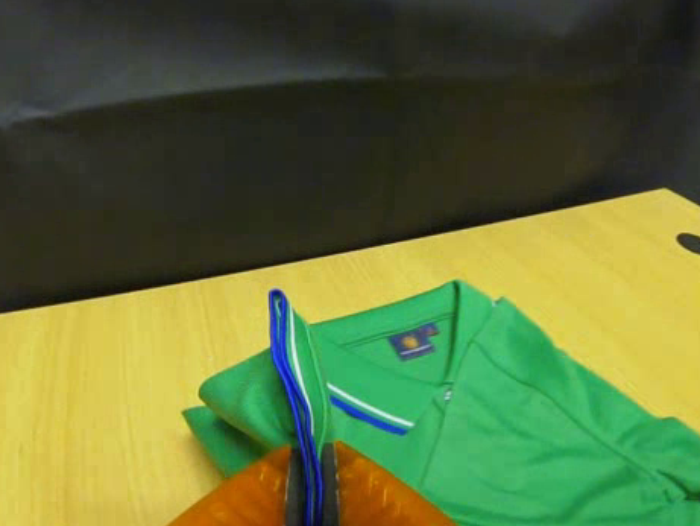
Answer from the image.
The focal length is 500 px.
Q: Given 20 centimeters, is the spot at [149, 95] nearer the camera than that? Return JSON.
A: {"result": false}
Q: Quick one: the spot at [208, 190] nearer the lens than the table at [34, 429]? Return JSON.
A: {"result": false}
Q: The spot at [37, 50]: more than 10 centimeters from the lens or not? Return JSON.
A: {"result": true}
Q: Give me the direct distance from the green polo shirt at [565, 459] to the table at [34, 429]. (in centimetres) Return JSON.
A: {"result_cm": 32.4}
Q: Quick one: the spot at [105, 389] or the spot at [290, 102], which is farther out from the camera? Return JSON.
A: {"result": "spot at [290, 102]"}
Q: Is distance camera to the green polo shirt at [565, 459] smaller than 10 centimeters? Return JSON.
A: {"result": false}
